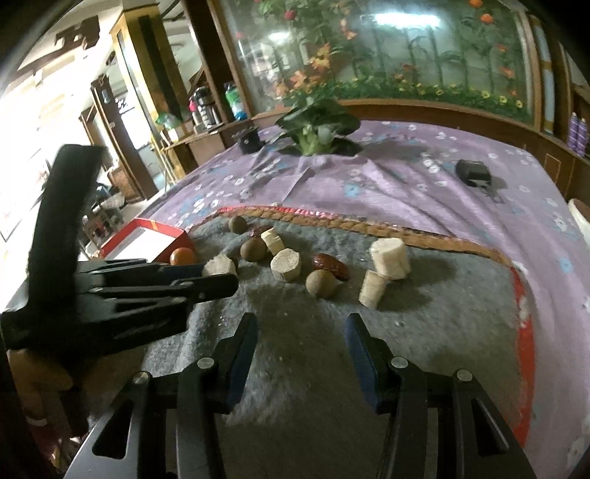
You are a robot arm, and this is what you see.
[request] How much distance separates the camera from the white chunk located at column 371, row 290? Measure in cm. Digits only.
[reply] 15.2
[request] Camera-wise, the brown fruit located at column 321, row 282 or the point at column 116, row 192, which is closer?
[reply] brown fruit located at column 321, row 282
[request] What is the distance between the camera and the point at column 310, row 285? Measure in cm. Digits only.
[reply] 17.2
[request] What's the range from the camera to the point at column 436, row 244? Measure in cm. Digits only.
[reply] 17.6
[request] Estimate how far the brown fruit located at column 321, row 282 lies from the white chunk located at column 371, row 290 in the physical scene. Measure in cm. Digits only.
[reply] 3.8
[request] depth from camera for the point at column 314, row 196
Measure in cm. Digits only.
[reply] 29.4
